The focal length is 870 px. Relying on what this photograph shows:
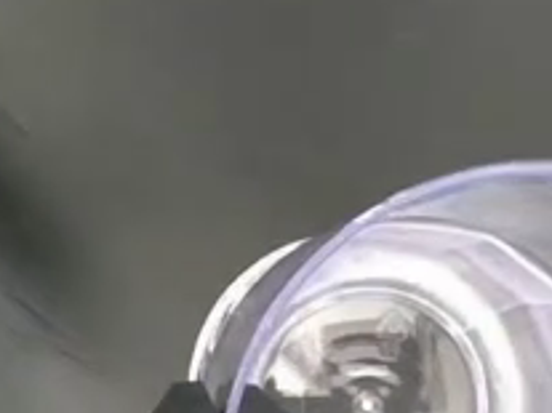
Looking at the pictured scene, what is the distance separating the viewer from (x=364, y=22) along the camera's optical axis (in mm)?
375

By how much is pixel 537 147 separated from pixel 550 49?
4.3 cm

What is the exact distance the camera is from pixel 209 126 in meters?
0.359

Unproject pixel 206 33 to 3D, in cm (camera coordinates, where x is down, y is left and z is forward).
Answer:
(-7.3, 3.0, 37.4)

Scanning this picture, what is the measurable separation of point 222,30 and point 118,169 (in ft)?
0.246

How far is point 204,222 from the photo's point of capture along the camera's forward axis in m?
0.345

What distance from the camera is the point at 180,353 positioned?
1.072 ft

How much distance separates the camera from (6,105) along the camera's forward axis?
364mm

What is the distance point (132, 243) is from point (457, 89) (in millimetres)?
143

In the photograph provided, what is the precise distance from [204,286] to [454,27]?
0.148m

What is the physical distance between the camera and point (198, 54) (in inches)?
14.58

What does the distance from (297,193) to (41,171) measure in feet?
0.347

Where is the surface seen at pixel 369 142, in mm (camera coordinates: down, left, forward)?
(-25, -36, 356)

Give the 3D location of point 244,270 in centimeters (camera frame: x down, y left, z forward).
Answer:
(2.5, 1.3, 33.8)

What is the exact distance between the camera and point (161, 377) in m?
0.324

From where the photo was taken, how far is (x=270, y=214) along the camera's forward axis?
34.6 centimetres

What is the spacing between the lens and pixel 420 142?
356mm

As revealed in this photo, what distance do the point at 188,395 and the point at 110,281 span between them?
0.800ft
